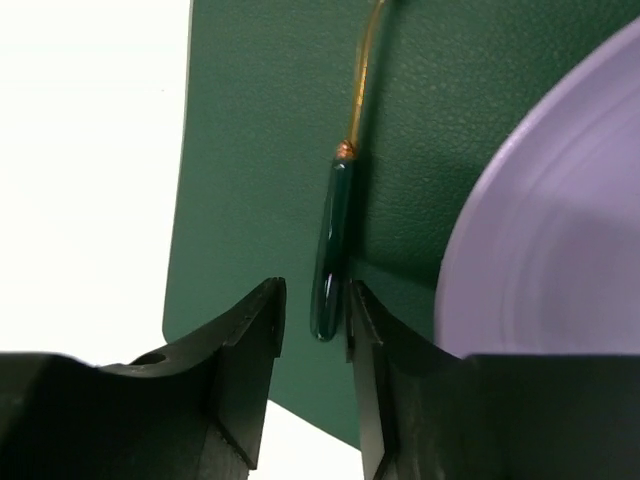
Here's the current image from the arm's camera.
**Using depth, how far is the dark green handle seen at column 330, row 251 from the dark green placemat seen at column 251, row 150? Roughly is fine.**
About 6 cm.

**checking depth order, the dark green handle seen at column 330, row 251 or the lilac plate seen at column 540, row 221 nearer the camera?**
It looks like the lilac plate is nearer.

**I'd like the distance from the camera to the dark green placemat seen at column 251, row 150. Roughly is fine.**
Approximately 17 cm.

**Tell me how far into the scene pixel column 385, row 194 sits, measured from the camera. Roughly is fine.**
Looks like 15 cm.

**Would you say pixel column 185, row 56 sits under 9 cm away from the camera?**
no

